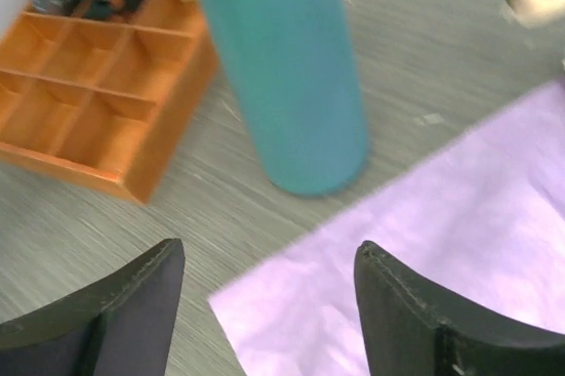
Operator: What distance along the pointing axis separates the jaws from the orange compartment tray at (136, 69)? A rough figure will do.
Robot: Approximately 34 centimetres.
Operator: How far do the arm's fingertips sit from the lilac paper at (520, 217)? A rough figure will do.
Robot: Approximately 27 centimetres.
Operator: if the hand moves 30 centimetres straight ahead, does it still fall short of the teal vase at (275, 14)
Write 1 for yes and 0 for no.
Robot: 0
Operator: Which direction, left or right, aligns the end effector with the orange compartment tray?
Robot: Left.
